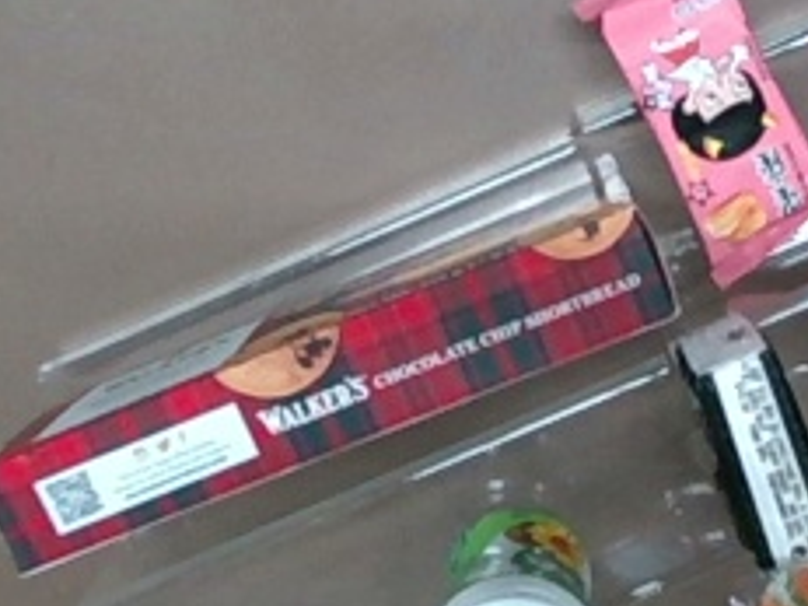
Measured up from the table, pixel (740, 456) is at 6 inches.
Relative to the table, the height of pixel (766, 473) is 6 inches.
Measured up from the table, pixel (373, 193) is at 0 inches.
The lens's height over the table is 22 inches.
